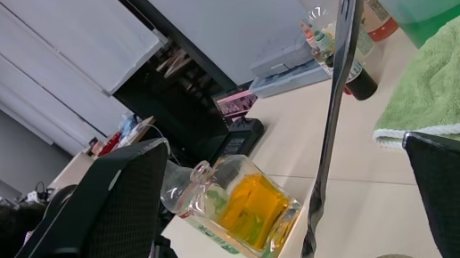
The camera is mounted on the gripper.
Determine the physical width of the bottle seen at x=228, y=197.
I'd estimate 9.8 cm.

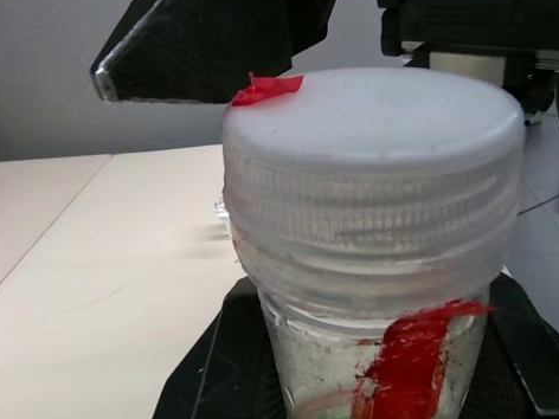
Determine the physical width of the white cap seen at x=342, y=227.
I'd estimate 3.7 cm.

